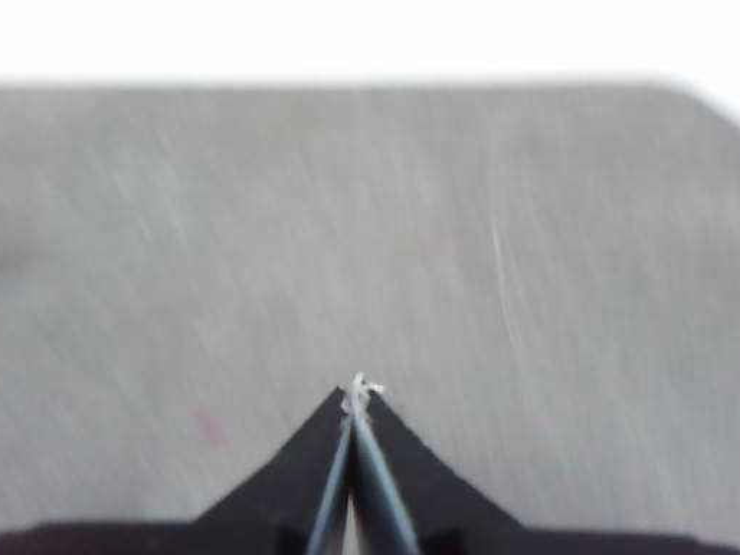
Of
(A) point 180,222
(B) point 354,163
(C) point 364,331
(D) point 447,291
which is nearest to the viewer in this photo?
(C) point 364,331

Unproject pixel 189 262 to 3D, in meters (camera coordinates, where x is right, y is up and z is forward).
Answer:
(-0.110, 0.009, 0.395)

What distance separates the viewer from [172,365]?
0.318m

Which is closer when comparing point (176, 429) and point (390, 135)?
point (176, 429)

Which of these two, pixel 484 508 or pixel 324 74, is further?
pixel 324 74

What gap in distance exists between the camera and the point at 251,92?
668mm

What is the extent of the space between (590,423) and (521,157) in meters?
0.295

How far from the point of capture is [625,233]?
0.438 m

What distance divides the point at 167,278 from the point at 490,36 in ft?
1.589

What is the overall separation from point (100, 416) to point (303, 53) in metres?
0.513

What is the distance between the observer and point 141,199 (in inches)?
18.12

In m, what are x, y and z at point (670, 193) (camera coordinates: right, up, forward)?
(0.223, 0.063, 0.489)

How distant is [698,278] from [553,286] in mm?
91

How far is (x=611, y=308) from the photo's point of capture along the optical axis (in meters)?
0.369

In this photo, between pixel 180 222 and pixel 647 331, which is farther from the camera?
pixel 180 222

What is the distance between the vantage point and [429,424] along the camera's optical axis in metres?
0.292

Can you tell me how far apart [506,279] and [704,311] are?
10.9 centimetres

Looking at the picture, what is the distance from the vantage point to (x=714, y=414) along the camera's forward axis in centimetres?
30.3

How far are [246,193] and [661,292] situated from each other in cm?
28.3

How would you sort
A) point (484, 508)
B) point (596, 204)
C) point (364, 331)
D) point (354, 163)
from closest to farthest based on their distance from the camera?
point (484, 508)
point (364, 331)
point (596, 204)
point (354, 163)

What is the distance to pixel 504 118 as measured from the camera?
620 mm

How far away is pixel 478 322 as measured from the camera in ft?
1.162

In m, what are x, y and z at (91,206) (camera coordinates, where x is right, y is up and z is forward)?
(-0.193, 0.049, 0.448)
